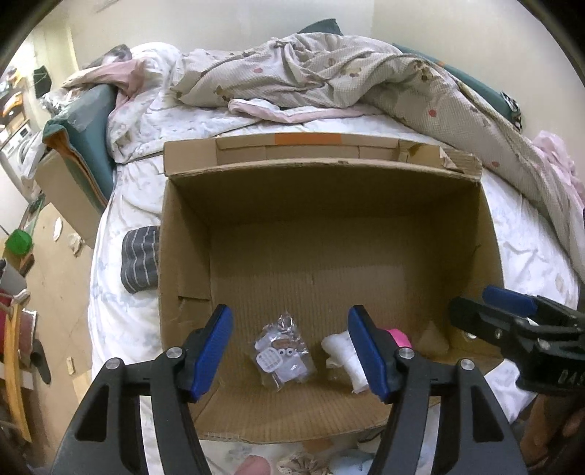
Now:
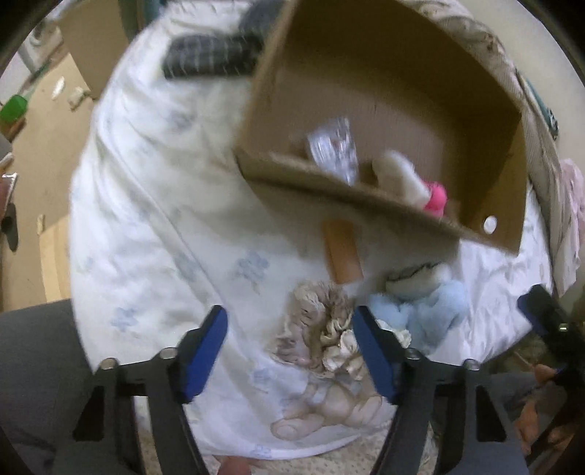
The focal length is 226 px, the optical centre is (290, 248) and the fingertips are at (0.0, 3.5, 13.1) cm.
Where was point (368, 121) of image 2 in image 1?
[309, 296]
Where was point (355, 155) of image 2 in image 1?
[304, 343]
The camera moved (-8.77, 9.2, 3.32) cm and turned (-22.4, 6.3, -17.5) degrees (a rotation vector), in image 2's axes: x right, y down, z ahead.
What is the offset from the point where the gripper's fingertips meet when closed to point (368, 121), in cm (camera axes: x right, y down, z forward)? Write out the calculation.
Same point in image 1: (309, 296)
Lens distortion: too large to triangulate
Depth by eye: about 19.1 cm
Right of the camera: about 7.8 cm
Down from the camera: about -12.8 cm
Offset = (right, down, depth) - fingertips = (7.8, -12.8, 19.1) - (0.0, 3.5, 13.1) = (7.8, -16.3, 6.0) cm
Would closing now pinch that exact spot? no
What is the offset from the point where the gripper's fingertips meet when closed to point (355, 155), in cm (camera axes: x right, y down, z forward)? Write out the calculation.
Same point in image 1: (304, 343)
Lens distortion: too large to triangulate
Depth by eye: about 19.3 cm
Right of the camera: about 6.2 cm
Down from the camera: about -8.7 cm
Offset = (right, down, depth) - fingertips = (6.2, -8.7, 19.3) - (0.0, 3.5, 13.1) = (6.2, -12.2, 6.2) cm
Would closing now pinch that exact spot? no
